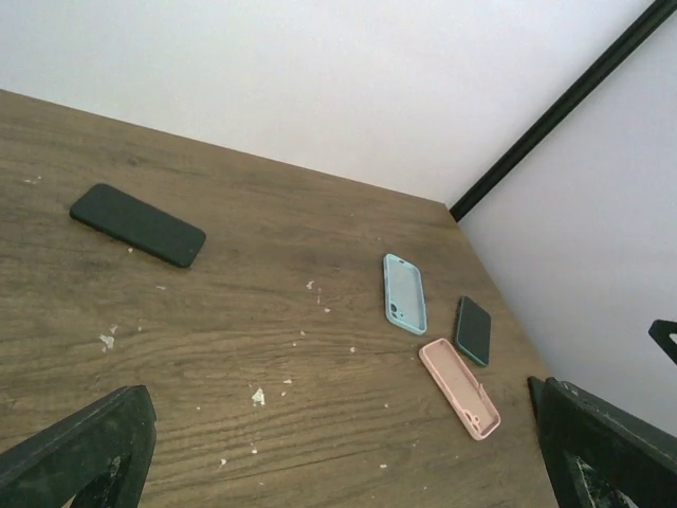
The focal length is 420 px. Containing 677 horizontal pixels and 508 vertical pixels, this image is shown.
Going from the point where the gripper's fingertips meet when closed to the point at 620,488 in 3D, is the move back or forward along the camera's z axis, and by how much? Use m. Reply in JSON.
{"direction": "back", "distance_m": 0.028}

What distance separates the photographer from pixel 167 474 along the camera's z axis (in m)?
0.360

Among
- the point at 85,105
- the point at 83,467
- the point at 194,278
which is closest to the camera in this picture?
the point at 83,467

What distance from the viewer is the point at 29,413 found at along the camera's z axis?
0.336m

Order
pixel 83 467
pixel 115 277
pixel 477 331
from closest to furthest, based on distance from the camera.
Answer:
1. pixel 83 467
2. pixel 115 277
3. pixel 477 331

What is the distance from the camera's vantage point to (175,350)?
1.429ft

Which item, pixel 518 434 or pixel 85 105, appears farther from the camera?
pixel 518 434

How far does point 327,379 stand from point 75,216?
0.351 m

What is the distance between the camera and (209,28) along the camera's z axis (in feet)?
1.823

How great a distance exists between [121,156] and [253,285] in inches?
10.26

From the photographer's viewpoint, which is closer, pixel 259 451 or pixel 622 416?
pixel 622 416

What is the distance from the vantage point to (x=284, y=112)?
0.698 m

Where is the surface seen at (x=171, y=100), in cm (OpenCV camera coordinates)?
(-25.7, -23.7, 61.9)

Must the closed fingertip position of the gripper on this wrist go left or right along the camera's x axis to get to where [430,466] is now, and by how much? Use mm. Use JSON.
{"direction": "right", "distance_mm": 109}

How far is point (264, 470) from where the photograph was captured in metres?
0.407

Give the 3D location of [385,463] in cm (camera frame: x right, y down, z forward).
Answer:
(5.0, 24.1, 48.5)

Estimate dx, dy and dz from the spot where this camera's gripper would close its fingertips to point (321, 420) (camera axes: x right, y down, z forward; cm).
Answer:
(-2.6, 15.3, 38.1)

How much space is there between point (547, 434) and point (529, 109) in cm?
93.4

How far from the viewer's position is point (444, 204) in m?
1.053

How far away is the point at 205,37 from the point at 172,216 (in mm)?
251

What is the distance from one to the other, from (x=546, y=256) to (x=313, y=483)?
2.300 feet

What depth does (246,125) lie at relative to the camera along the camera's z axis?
69.5cm

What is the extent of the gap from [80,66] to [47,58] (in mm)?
37

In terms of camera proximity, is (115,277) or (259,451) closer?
(259,451)

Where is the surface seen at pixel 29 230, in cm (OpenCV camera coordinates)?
(-33.2, -2.9, 43.4)

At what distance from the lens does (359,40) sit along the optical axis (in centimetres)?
63.6

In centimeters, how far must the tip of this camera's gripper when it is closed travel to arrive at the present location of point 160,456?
34.9
